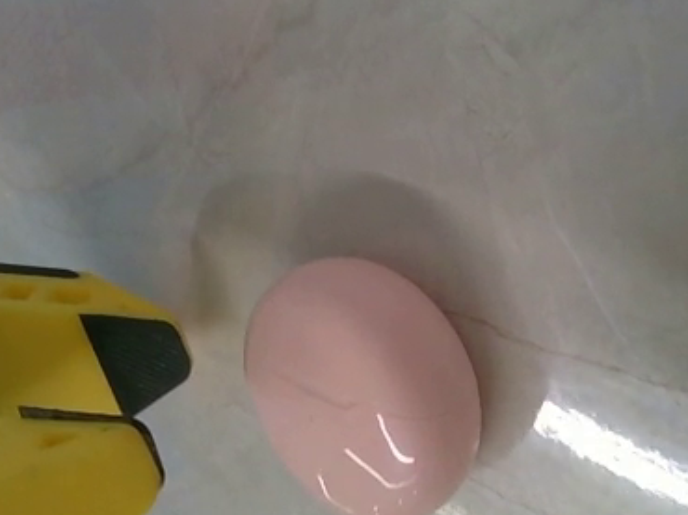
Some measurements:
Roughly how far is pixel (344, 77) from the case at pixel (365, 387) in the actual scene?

About 53 millimetres apart.

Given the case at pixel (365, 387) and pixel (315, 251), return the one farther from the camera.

I'd go with pixel (315, 251).

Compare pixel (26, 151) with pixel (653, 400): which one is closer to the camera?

Pixel (653, 400) is closer.

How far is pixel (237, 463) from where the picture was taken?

193 millimetres.

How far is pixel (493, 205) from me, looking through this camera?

That's 113 millimetres.

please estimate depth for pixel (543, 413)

117 millimetres from the camera.

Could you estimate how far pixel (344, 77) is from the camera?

About 128 millimetres from the camera.

